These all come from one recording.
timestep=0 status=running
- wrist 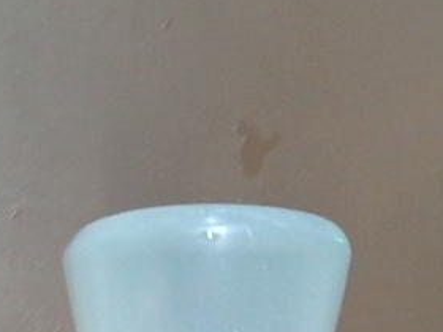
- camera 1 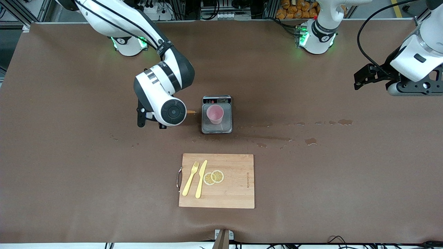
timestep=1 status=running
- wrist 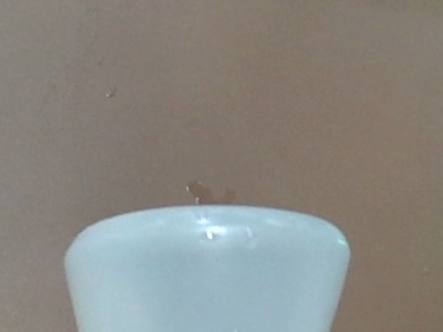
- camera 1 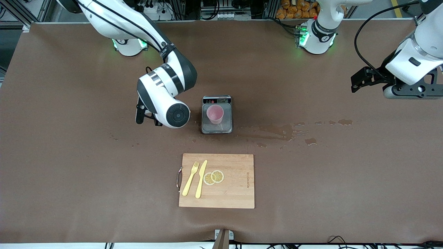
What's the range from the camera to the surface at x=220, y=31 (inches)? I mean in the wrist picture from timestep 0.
17.1 inches
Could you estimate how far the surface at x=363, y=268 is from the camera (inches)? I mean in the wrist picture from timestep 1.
16.8 inches
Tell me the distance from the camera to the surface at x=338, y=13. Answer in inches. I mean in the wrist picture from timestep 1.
21.3 inches
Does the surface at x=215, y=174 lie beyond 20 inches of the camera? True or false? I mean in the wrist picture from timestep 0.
false
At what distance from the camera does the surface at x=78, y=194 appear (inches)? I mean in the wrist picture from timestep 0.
14.1 inches
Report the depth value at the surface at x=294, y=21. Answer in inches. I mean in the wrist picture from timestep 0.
18.1 inches
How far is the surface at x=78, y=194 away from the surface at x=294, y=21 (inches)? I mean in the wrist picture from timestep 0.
8.3 inches
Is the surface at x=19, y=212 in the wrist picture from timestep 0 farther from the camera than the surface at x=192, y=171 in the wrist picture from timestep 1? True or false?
false
